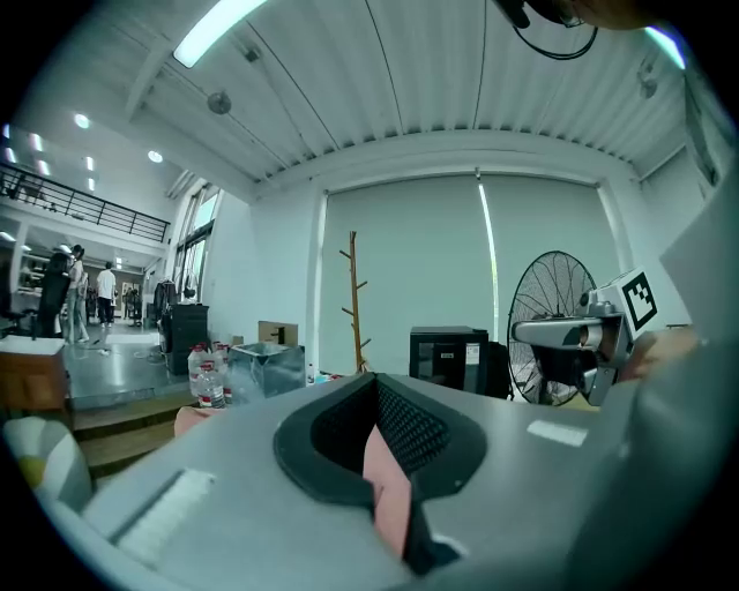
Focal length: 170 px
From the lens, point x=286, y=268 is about 1.7m away.
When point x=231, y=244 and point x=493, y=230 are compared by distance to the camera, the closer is point x=493, y=230.
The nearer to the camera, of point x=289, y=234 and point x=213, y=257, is point x=289, y=234.
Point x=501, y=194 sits 1.4m from the camera.
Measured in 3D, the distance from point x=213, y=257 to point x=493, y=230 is 3.9m.
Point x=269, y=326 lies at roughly 1.7m from the camera.
